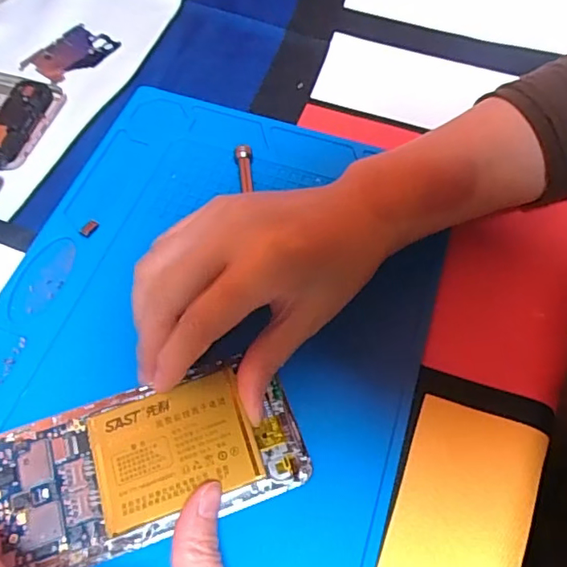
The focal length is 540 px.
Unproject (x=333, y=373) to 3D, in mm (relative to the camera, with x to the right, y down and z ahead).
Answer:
(26, 46, 274)

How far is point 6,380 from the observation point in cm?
27.4

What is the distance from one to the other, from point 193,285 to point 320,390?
8.5 cm

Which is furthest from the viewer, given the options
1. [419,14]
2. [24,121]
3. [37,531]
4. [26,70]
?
[419,14]

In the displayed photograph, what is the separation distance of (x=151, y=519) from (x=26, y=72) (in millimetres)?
322

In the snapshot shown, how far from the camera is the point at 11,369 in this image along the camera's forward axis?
27.6cm

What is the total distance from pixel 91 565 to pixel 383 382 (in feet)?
0.519

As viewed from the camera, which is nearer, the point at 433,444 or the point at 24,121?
the point at 433,444

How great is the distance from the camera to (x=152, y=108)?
368 mm

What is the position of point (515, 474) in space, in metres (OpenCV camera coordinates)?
(0.112, 0.092, 0.260)

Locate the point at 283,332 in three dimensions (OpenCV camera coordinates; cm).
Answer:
(0.0, 2.4, 25.6)

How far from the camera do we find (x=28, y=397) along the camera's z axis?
10.60 inches

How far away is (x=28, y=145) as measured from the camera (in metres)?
0.348

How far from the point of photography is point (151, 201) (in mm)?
332

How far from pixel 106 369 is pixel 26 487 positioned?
64 millimetres

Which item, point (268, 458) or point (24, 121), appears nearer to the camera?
point (268, 458)

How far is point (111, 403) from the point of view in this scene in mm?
263

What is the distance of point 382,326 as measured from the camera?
0.933ft

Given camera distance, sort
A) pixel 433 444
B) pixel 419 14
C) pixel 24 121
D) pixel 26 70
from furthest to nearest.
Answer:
1. pixel 419 14
2. pixel 26 70
3. pixel 24 121
4. pixel 433 444

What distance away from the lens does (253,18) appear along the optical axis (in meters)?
0.419

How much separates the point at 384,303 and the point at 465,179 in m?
0.079

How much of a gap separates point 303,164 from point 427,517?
216 mm
